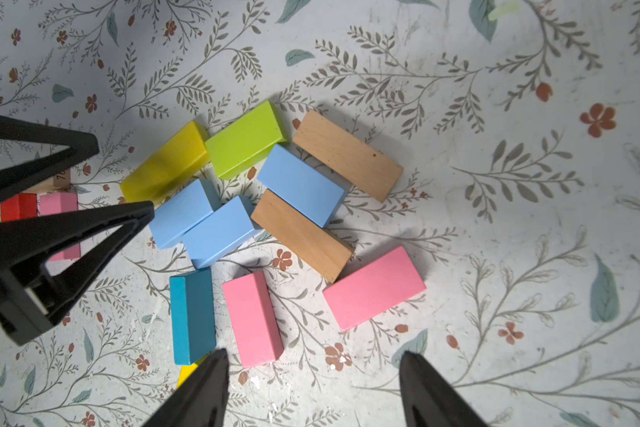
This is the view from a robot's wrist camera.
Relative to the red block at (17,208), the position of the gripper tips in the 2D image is lower.
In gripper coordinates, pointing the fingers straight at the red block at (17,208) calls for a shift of 31 cm to the left and 2 cm down.
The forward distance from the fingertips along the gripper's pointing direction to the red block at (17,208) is 17 cm.
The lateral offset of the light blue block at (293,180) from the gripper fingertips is 2 cm to the left.
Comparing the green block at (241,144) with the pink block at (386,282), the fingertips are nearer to the pink block.
